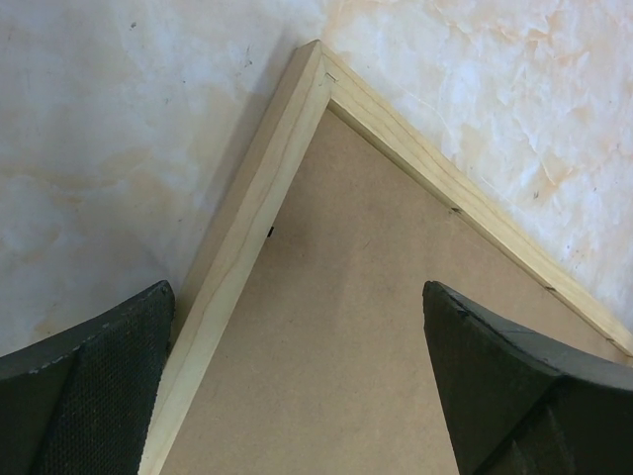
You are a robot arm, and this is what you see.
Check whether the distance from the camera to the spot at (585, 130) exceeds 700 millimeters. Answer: No.
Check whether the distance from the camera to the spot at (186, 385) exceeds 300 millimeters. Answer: No.
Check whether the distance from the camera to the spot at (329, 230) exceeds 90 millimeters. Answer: Yes.
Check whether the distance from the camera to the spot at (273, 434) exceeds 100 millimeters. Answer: Yes.
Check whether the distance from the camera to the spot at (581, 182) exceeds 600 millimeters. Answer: No.
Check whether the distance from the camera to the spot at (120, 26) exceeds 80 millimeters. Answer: Yes.
